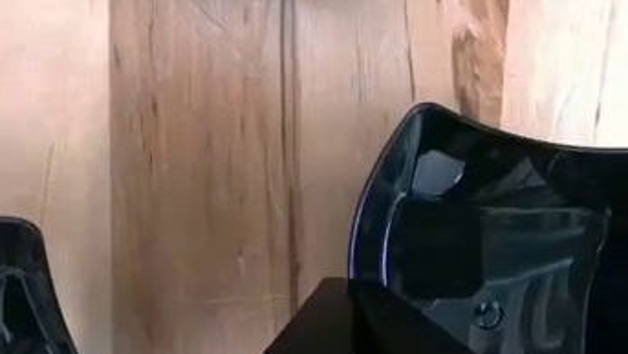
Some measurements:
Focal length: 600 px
Q: Verify: the wavy-rimmed plate @ (583,290) has smaller depth from the camera than the spot at (334,316). Reply YES or NO.
A: NO
Q: Distance of the spot at (544,118) from the lens? Round it.
A: 0.14 metres.
Q: From where this photo was taken, how far away is the spot at (339,177)? Round it.
A: Close to 0.13 metres.
Q: If you stretched a string from the wavy-rimmed plate @ (583,290) straight to the spot at (544,118), how long would it be? Round it.
A: Straight line: 0.04 metres.
Q: Please estimate how far the spot at (334,316) lies from the spot at (337,197). Round it.
A: Roughly 0.05 metres.
